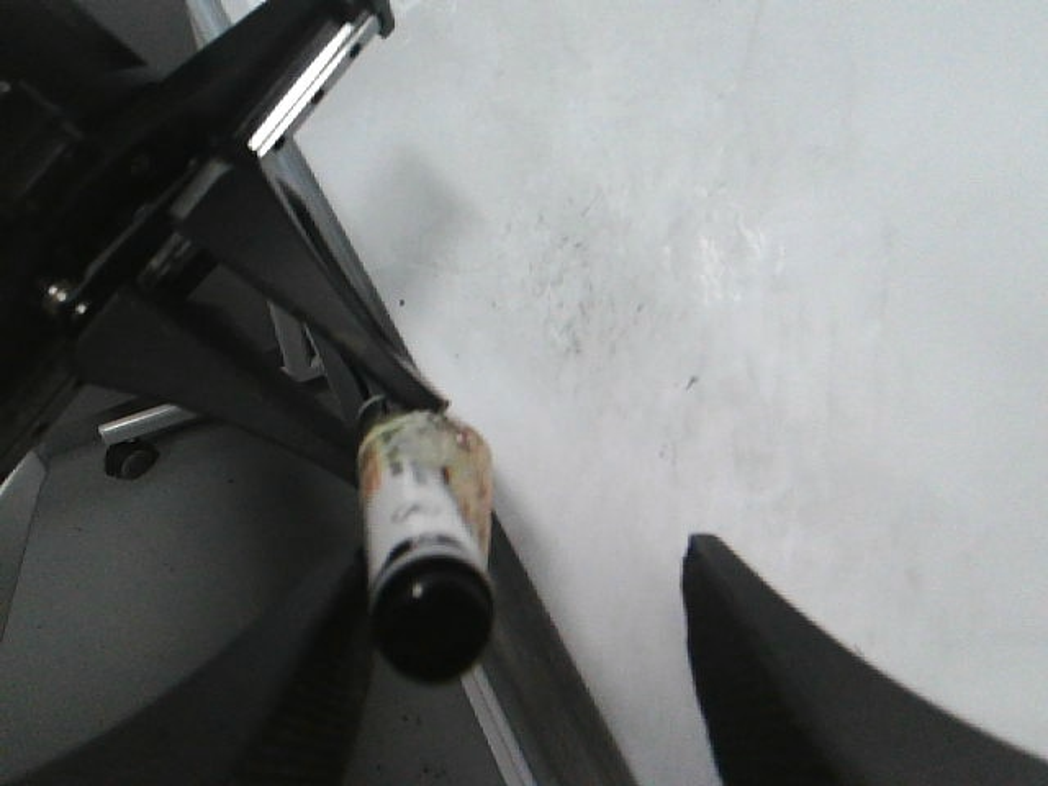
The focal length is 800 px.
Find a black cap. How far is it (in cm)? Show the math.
Pixel: (434, 609)
Edge pixels: (412, 677), (451, 559)
Span in pixels = sqrt((451 - 412)**2 + (677 - 559)**2) = 124 px
Actual span ~ 1.4 cm
Distance = focal length * actual span / span in pixels = 800 * 1.4 / 124 = 9.0 cm
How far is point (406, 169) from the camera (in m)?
0.31
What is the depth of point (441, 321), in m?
0.28
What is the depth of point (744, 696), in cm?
9.1
